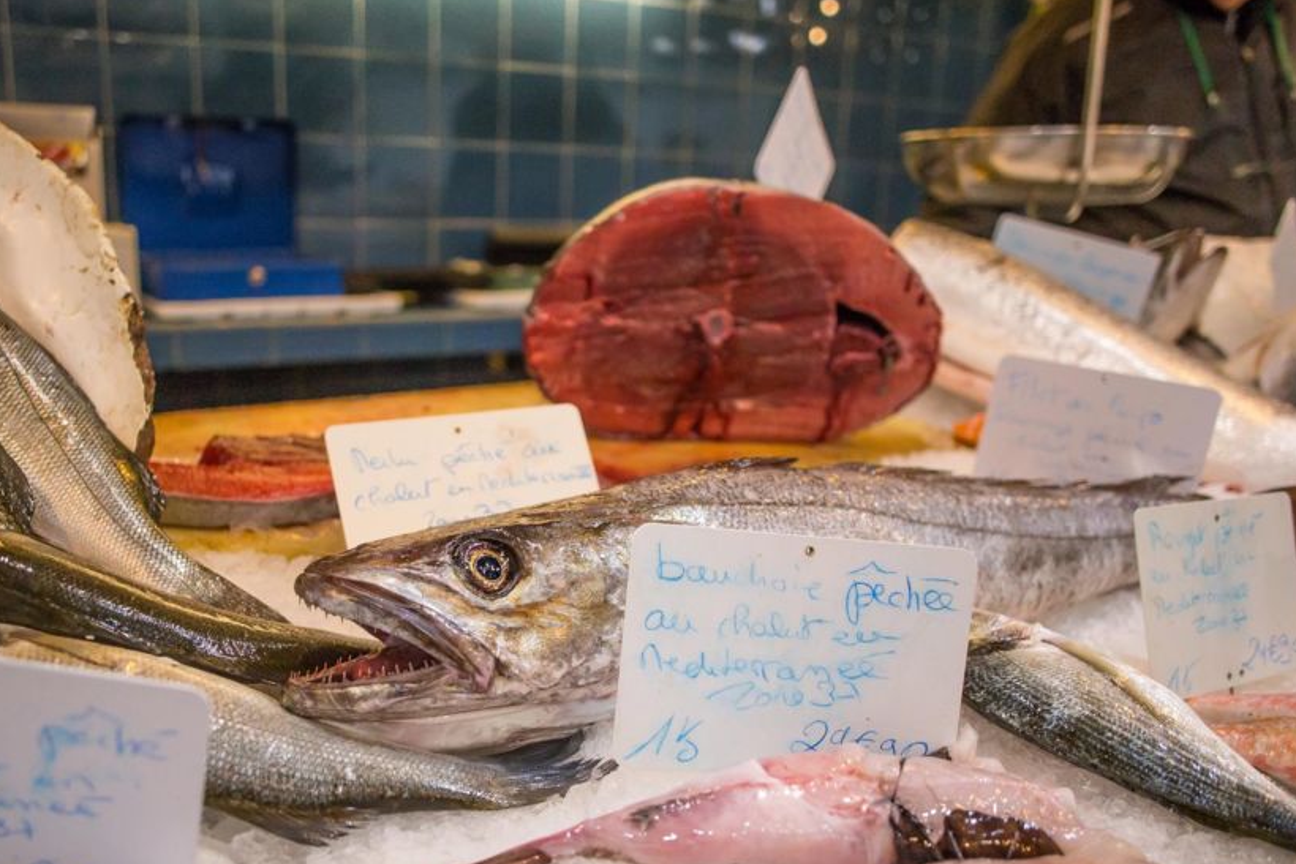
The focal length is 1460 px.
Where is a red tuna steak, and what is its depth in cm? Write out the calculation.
Position in the image: (729, 316)
Opposite edges: (528, 310), (941, 323)
Size in the image = √((941 − 528)² + (323 − 310)²) = 413 px
Physical size ≈ 23.2 cm
Distance from the camera = focal length × physical size ÷ size in the image = 1460 × 23.2 ÷ 413 = 82.0 cm
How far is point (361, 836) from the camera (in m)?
0.423
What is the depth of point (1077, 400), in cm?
70.0
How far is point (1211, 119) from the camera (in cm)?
113.3
